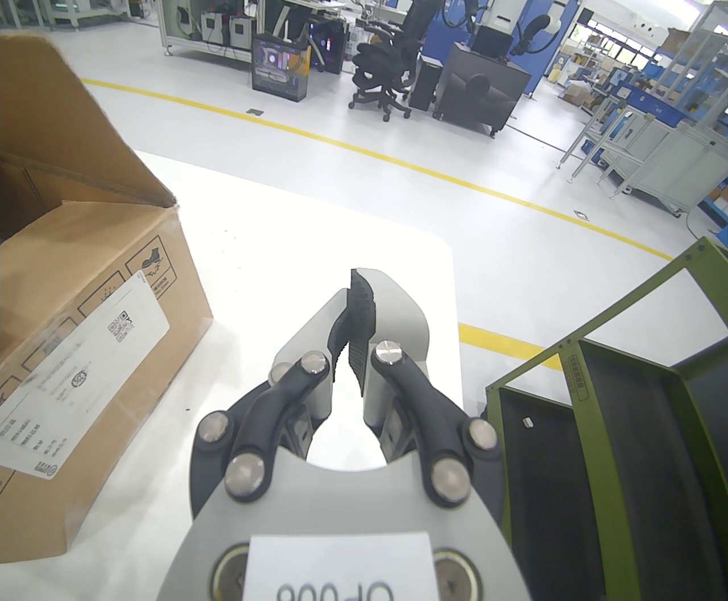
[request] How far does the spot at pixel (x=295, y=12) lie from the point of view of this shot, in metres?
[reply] 2.307
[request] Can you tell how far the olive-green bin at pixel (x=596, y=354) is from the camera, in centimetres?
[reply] 62.6
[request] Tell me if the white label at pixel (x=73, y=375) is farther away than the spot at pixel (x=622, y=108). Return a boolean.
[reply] false
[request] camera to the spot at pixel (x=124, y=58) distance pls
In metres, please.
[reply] 2.456
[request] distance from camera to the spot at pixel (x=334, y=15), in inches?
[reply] 109.9
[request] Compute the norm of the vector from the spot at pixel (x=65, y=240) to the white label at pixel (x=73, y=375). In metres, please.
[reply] 0.091
